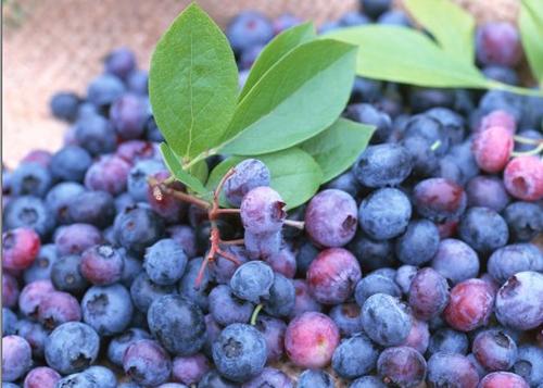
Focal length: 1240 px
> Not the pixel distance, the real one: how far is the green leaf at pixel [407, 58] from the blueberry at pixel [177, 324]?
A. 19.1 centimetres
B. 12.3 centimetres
B.
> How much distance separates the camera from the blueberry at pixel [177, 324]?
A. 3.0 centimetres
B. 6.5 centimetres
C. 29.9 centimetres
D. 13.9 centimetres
C.
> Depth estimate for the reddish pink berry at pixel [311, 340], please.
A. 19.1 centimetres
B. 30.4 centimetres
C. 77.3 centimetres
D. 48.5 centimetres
B.
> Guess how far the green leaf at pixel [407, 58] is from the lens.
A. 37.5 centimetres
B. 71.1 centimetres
A.
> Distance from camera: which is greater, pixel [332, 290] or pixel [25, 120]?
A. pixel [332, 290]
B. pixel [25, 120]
B.
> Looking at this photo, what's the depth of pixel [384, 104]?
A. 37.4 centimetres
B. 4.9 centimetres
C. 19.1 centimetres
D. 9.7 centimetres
A.
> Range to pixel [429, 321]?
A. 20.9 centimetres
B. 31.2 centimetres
B.
